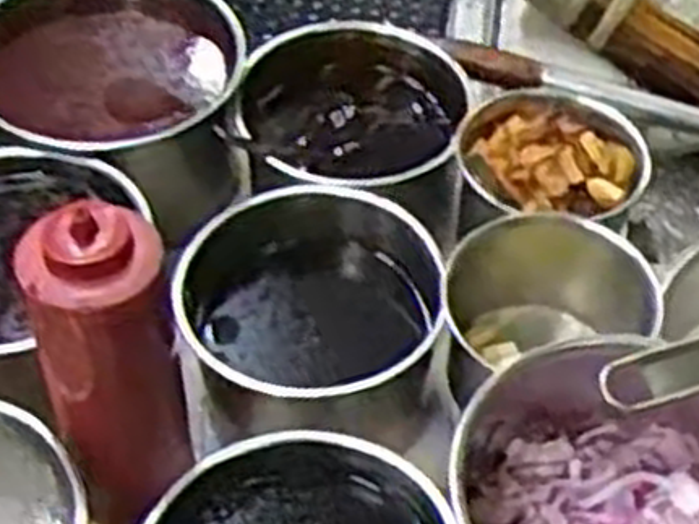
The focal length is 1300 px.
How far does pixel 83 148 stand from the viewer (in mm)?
838

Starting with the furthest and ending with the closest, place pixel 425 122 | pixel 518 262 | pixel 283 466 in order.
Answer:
pixel 425 122 > pixel 518 262 > pixel 283 466

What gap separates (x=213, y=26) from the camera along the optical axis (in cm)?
97.1

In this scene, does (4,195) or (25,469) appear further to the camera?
(4,195)

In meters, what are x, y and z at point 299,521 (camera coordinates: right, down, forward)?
(-0.026, 0.136, 0.675)

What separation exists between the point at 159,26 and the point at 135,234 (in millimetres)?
350

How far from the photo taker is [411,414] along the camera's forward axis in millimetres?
803

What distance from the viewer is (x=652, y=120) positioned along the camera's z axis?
939 mm

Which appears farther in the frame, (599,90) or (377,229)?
(599,90)

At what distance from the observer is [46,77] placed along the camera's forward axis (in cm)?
92.5

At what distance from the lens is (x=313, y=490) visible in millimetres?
682

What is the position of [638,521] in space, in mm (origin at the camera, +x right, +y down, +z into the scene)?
(152, 136, 666)

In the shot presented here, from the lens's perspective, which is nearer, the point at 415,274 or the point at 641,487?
the point at 641,487

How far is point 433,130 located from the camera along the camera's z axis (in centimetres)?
91.0

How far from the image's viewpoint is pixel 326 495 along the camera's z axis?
2.236ft

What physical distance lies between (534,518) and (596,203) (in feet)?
0.74

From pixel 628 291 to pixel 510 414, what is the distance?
0.13 meters

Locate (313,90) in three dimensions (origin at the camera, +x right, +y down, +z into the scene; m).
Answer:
(-0.024, -0.120, 0.924)

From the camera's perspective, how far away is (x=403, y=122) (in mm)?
923

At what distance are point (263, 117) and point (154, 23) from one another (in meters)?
0.12

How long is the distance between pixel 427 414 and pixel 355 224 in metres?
0.13

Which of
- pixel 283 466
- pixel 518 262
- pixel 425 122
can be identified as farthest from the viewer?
pixel 425 122

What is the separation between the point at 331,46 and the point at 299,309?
0.21 meters
